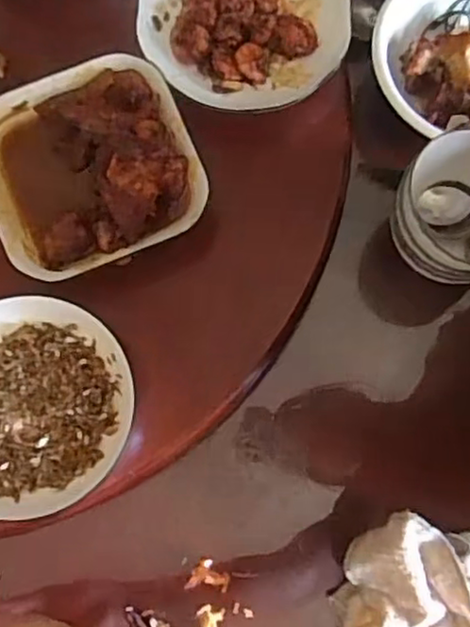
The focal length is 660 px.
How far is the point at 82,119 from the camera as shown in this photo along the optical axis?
1.835ft

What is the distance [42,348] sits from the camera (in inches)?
21.65

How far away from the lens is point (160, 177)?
0.54 metres

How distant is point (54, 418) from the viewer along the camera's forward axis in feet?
1.76

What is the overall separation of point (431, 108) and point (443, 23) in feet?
0.30

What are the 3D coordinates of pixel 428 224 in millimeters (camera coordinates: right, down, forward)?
(160, -74, 540)

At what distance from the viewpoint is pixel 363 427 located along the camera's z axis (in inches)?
41.75

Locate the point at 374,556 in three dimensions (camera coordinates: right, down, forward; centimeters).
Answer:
(10.8, 18.8, 51.0)

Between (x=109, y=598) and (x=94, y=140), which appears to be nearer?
(x=94, y=140)

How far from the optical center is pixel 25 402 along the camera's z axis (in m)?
0.55

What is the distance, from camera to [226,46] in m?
0.59

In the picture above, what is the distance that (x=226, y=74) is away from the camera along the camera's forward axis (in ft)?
1.93

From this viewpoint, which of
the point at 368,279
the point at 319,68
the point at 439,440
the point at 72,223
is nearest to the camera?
the point at 72,223

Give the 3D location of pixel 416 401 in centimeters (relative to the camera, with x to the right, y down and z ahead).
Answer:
(28.7, 13.9, 103.3)

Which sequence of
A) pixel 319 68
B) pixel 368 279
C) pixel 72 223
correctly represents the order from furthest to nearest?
pixel 368 279
pixel 319 68
pixel 72 223

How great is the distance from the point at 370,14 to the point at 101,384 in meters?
0.45

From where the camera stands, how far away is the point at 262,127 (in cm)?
63.5

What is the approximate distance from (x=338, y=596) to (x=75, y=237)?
0.37 metres

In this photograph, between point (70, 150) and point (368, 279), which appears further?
point (368, 279)

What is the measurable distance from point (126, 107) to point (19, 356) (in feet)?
0.75

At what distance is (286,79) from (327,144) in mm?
79

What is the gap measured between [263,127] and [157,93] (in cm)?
11.8

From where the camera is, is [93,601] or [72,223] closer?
[72,223]
